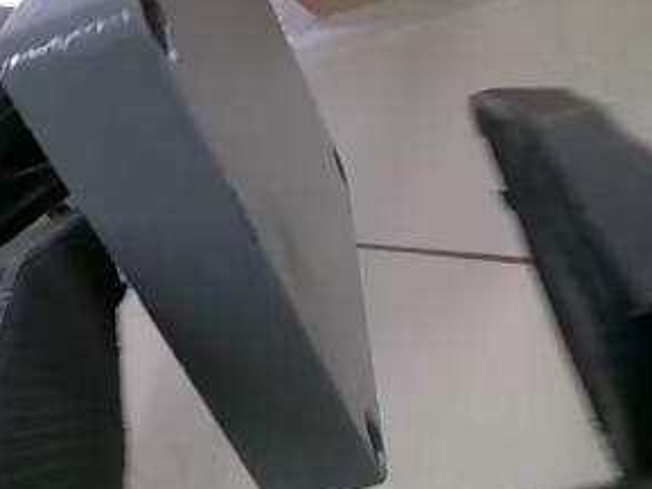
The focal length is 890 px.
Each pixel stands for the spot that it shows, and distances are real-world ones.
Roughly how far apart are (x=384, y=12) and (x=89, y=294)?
430 millimetres

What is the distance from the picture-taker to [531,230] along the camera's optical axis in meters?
0.083

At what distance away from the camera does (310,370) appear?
0.092 meters

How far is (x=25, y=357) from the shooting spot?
0.245 feet

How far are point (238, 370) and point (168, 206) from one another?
20mm

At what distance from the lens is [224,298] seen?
87mm

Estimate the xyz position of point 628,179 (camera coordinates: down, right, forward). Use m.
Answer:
(-0.006, 0.026, 0.080)

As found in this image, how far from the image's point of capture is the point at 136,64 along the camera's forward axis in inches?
2.90

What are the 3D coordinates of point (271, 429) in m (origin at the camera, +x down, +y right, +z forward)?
(0.020, -0.006, 0.097)

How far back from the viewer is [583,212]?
7.8 cm

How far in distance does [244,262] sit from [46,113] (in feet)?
0.077

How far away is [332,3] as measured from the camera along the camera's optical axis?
0.522 meters

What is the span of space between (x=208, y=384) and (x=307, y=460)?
1.5 centimetres

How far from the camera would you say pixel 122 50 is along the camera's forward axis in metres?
0.073

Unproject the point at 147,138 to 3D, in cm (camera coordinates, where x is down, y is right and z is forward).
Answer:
(-0.9, -1.6, 7.7)

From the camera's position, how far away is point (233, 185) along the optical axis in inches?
3.21
